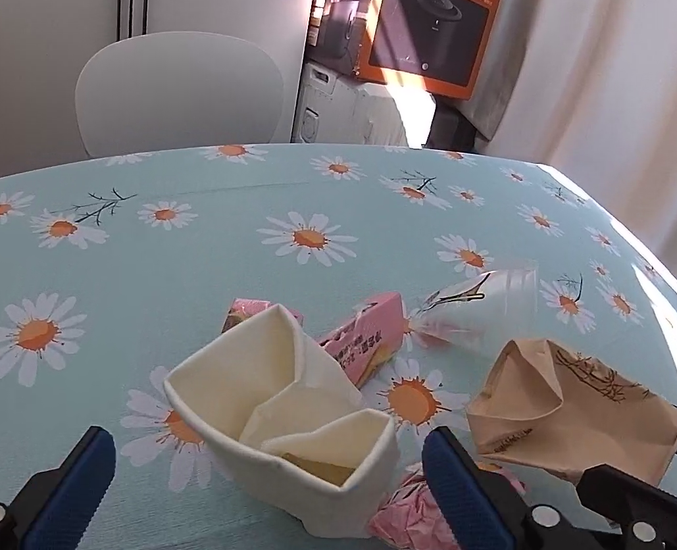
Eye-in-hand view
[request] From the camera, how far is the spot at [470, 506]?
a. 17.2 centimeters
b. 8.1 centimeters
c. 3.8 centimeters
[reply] b
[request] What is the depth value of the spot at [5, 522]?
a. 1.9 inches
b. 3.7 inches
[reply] a
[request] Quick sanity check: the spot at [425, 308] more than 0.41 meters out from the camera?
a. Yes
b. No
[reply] b
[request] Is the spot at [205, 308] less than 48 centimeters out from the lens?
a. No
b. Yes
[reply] b
